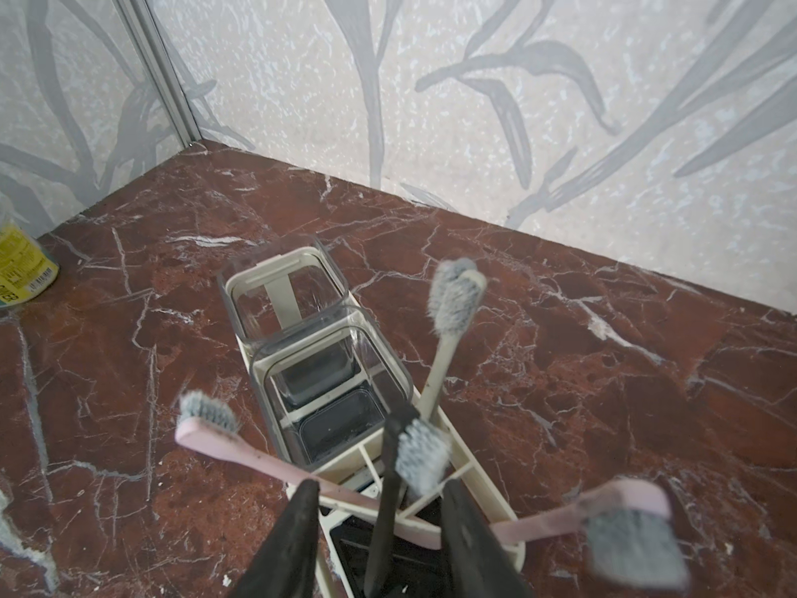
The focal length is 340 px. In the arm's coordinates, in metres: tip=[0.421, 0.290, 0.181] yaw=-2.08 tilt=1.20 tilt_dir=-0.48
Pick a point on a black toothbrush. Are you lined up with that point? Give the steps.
Black toothbrush: at (389, 512)
Going straight down, the gripper lands at: (380, 500)
Offset right in the picture ≈ 0.003 m
Offset up in the picture ≈ -0.003 m
Picture right, in the arm's axes = (cos(yaw), sin(yaw)) = (cos(-2.08), sin(-2.08)) = (-0.487, -0.873)
Picture up, in the arm's axes = (-sin(yaw), cos(yaw)) = (0.873, -0.487)
Move = offset right × picture right + offset up × picture up = 0.003 × (-0.487, -0.873) + (-0.003) × (0.873, -0.487) = (-0.004, -0.001) m
New position = tip + move = (0.421, 0.290) + (-0.004, -0.001) = (0.417, 0.289) m
Distance to move = √((-0.004)² + (-0.001)²) = 0.004 m
Lined up (within 0.02 m)? 0.004 < 0.02, so yes
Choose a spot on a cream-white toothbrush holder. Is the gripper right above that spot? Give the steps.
Cream-white toothbrush holder: at (272, 272)
Going straight down, the gripper lands at: (380, 500)
Offset right in the picture ≈ -0.090 m
Offset up in the picture ≈ 0.166 m
Picture right, in the arm's axes = (cos(yaw), sin(yaw)) = (cos(-2.08), sin(-2.08)) = (-0.487, -0.873)
Picture up, in the arm's axes = (-sin(yaw), cos(yaw)) = (0.873, -0.487)
Move = offset right × picture right + offset up × picture up = -0.090 × (-0.487, -0.873) + 0.166 × (0.873, -0.487) = (0.189, -0.002) m
New position = tip + move = (0.421, 0.290) + (0.189, -0.002) = (0.610, 0.288) m
Distance to move = √(0.189² + (-0.002)²) = 0.189 m
Lined up (within 0.02 m)? 0.189 ≥ 0.02, so no
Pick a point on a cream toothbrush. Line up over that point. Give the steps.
Cream toothbrush: at (447, 357)
Going straight down, the gripper lands at: (380, 500)
Offset right in the picture ≈ 0.027 m
Offset up in the picture ≈ 0.047 m
Picture right, in the arm's axes = (cos(yaw), sin(yaw)) = (cos(-2.08), sin(-2.08)) = (-0.487, -0.873)
Picture up, in the arm's axes = (-sin(yaw), cos(yaw)) = (0.873, -0.487)
Move = offset right × picture right + offset up × picture up = 0.027 × (-0.487, -0.873) + 0.047 × (0.873, -0.487) = (0.028, -0.046) m
New position = tip + move = (0.421, 0.290) + (0.028, -0.046) = (0.449, 0.244) m
Distance to move = √(0.028² + (-0.046)²) = 0.054 m
Lined up already (within 0.02 m)? 0.054 ≥ 0.02, so no
